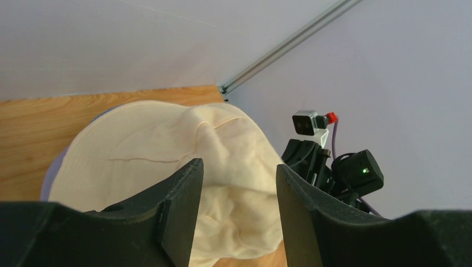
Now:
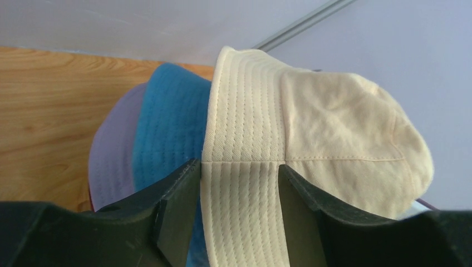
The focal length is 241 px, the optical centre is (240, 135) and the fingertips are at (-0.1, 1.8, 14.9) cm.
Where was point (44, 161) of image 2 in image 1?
[39, 182]
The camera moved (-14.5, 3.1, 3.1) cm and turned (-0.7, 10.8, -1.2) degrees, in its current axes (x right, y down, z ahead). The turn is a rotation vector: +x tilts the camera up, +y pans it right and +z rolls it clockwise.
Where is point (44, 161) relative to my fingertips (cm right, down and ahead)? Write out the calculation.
Same point in image 1: (39, 182)
Lens distortion: small
With the camera's turn undone = (39, 182) rotated by (0.7, -10.8, 1.2) degrees = (-54, 183)
Disparity in x = -54 - 44 = -98 px
Pixels from centre = -54 - 240 = -294 px
Depth = (focal length * move right - pixels from centre * move ahead) / disparity = (241 * (-14.5) - (-294) * 3.1) / (-98) = (-3494.5 - (-911.4)) / (-98) = -2583.1 / (-98) = 26.4 cm
Right of the camera ~ -21.8 cm
Down from the camera ~ 2.8 cm
From the fingertips = (right, down, depth) - fingertips = (-21.8, 2.8, 26.4) - (-0.1, 1.8, 14.9) = (-21.7, 1.0, 11.5) cm
Between the fingers? no
